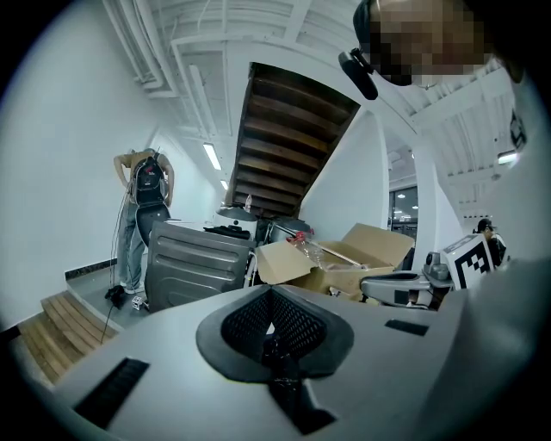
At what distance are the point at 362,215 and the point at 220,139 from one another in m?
2.843

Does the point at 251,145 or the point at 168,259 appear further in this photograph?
the point at 251,145

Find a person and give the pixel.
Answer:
(133, 251)

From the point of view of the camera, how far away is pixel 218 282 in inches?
22.02

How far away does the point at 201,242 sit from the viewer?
1.819ft

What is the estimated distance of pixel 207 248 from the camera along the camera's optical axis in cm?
55.9

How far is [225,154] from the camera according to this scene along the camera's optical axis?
316.7cm

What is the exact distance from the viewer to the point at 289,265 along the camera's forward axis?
0.585m

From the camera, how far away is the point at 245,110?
1.244m

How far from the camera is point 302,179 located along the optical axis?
207.8cm

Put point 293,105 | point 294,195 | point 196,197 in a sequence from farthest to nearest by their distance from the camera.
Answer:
1. point 196,197
2. point 294,195
3. point 293,105

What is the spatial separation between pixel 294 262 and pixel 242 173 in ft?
6.229

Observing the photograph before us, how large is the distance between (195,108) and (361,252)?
2.608m

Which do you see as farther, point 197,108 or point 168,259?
point 197,108

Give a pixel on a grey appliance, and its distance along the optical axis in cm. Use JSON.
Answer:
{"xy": [195, 259], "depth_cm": 54.3}

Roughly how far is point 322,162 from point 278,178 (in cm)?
78.7

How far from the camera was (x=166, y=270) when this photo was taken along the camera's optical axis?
507mm

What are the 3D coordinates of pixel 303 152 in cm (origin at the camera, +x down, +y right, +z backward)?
(-100.1, 44.7, -181.5)

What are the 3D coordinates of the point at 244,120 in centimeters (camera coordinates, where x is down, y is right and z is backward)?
(-125.2, -36.6, -139.1)
